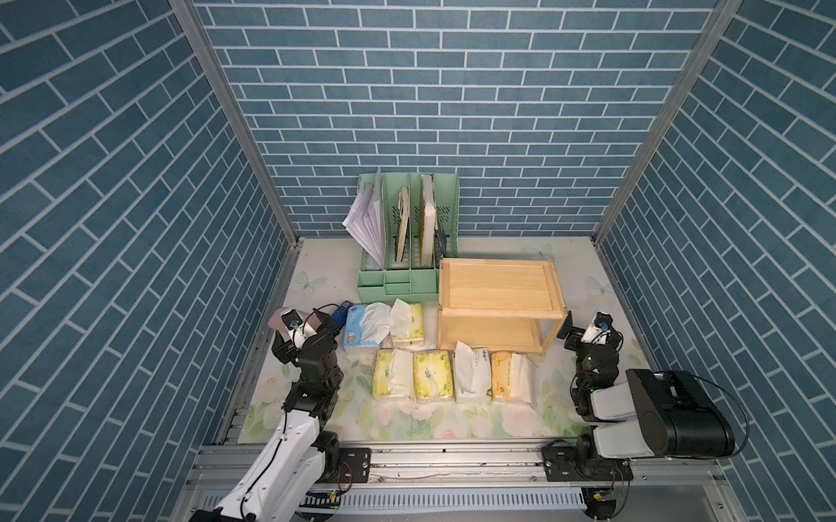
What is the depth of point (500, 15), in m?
0.73
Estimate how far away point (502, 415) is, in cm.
82.8
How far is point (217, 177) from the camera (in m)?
0.84
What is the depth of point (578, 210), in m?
1.19
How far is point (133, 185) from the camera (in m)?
0.60
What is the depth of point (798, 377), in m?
0.59
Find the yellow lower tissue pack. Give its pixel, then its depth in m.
(434, 376), 0.854 m
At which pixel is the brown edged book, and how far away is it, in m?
(404, 194), 1.074 m
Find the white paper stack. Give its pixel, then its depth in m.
(365, 219), 0.923 m
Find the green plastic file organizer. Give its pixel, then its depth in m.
(403, 277), 1.021 m
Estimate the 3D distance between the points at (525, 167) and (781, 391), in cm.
79.7
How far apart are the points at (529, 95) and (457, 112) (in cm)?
19.8
